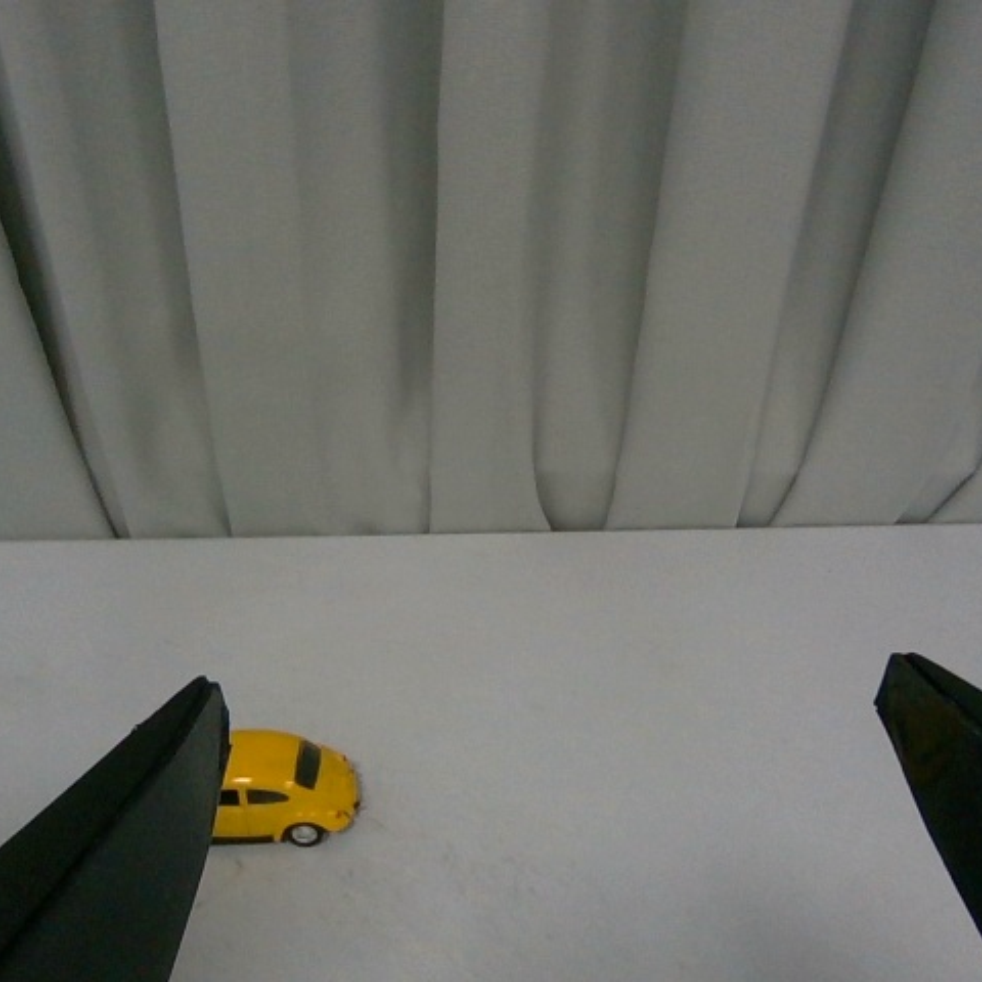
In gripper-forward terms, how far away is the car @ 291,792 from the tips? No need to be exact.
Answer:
17 cm
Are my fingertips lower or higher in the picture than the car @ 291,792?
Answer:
higher
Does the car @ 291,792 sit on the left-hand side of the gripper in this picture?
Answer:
yes
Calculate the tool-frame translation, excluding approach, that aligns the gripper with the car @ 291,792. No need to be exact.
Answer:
left by 8 cm; down by 22 cm
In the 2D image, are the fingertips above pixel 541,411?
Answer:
no
